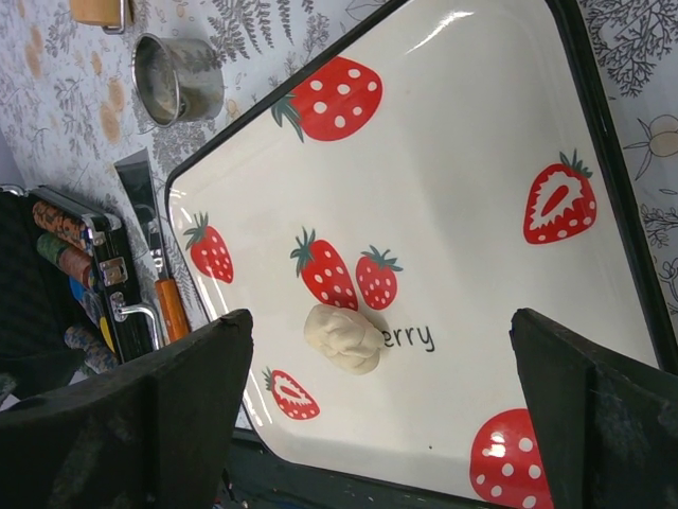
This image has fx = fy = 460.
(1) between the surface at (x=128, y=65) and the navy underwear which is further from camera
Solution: No navy underwear in view, so I can't say.
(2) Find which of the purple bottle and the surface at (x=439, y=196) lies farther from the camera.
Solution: I don't see any purple bottle in this image.
(3) What distance is the dough from the camera at?
Solution: Approx. 27.6 centimetres
